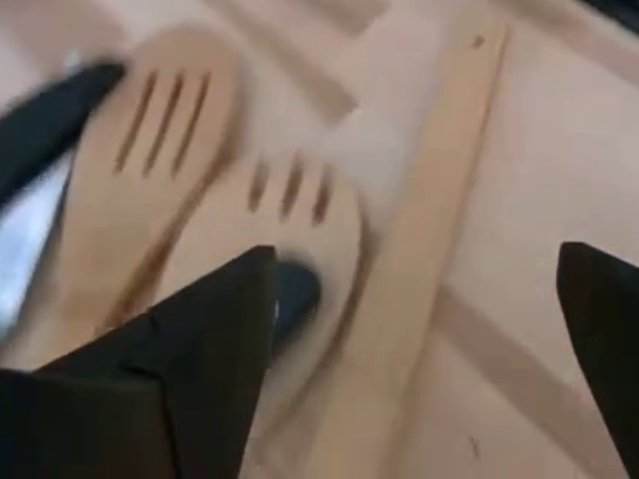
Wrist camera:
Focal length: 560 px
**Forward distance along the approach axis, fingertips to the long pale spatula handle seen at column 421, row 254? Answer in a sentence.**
Measured along the approach axis, the fingertips are short of the long pale spatula handle seen at column 421, row 254 by 7.5 cm.

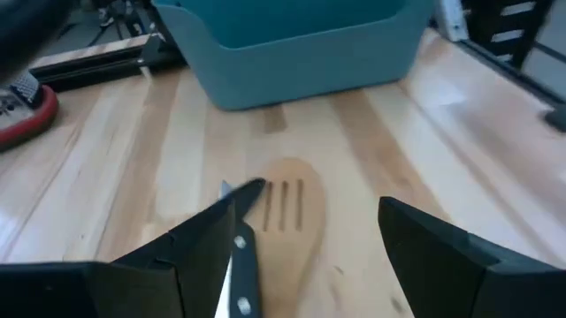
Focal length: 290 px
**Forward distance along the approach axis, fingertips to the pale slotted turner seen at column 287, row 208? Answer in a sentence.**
Measured along the approach axis, the fingertips are short of the pale slotted turner seen at column 287, row 208 by 10.1 cm.

